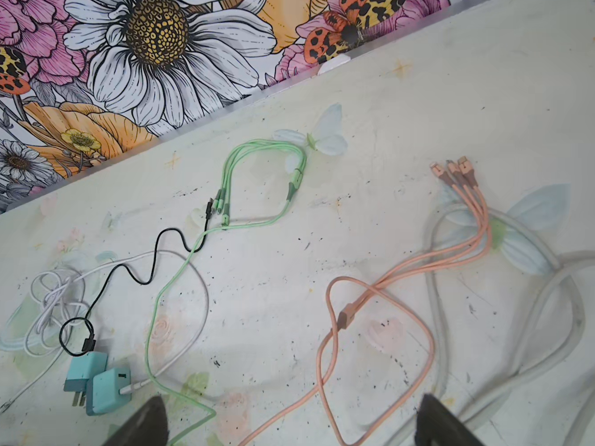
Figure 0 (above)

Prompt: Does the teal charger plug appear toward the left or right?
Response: left

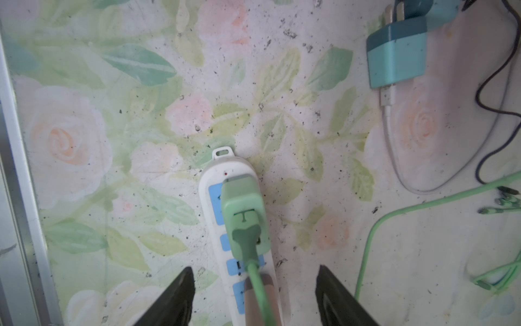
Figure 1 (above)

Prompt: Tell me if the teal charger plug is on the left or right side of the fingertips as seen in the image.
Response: right

